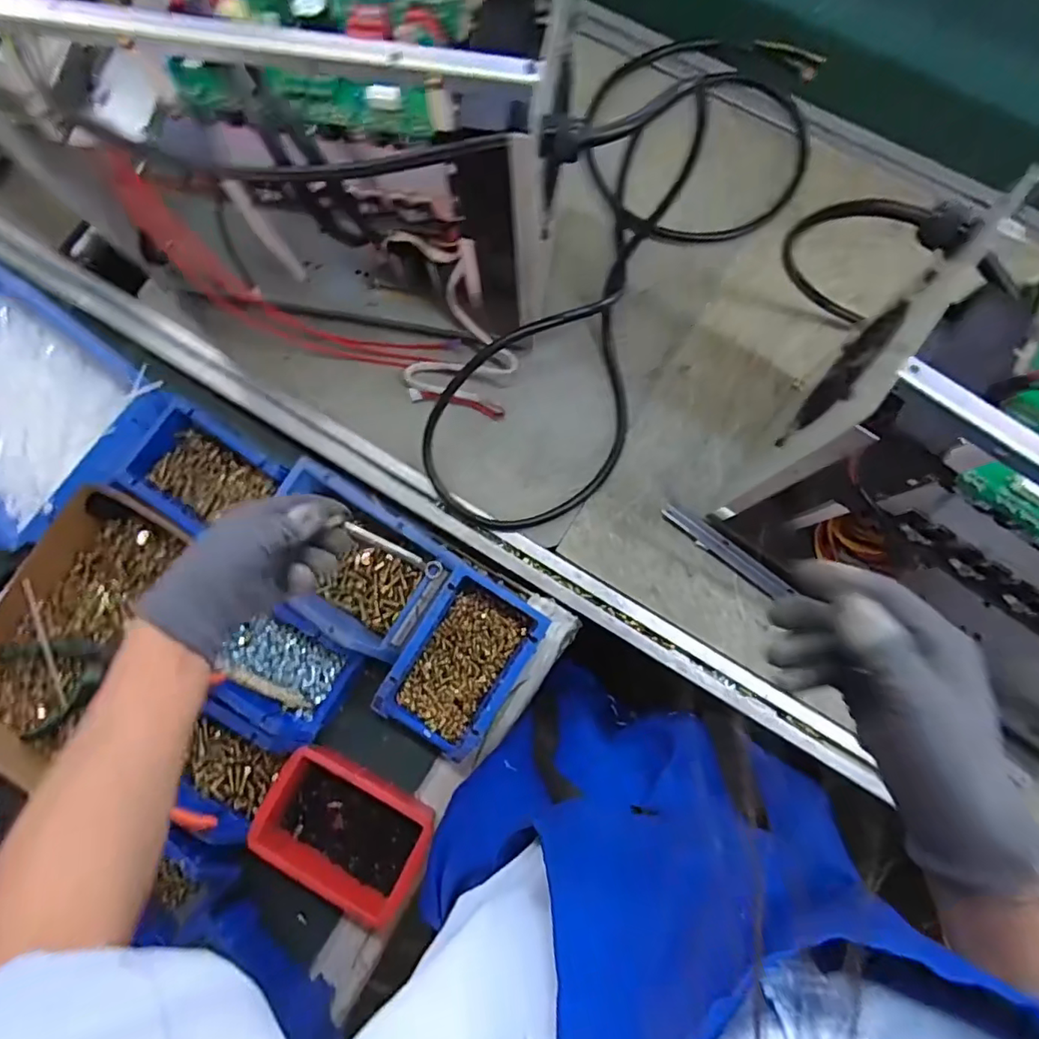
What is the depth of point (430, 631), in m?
0.505
